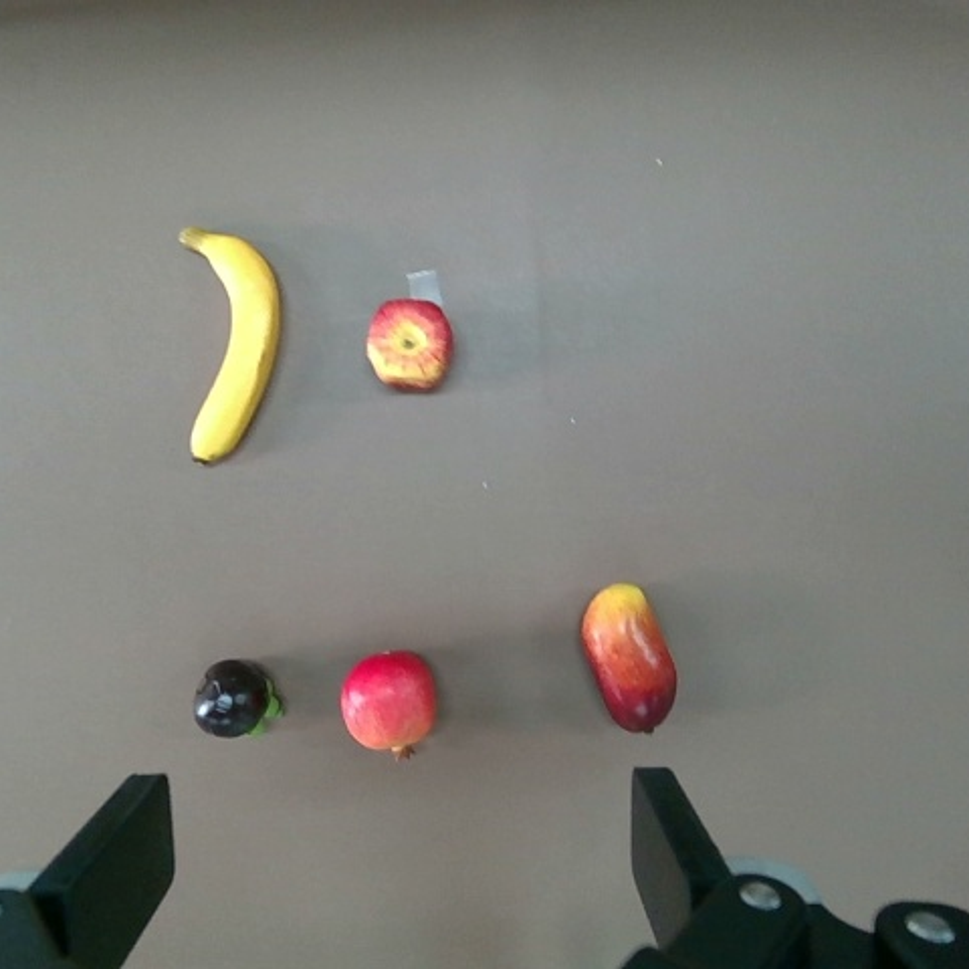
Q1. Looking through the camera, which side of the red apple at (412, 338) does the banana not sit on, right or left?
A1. Right

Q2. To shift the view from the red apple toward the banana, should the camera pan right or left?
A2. Left

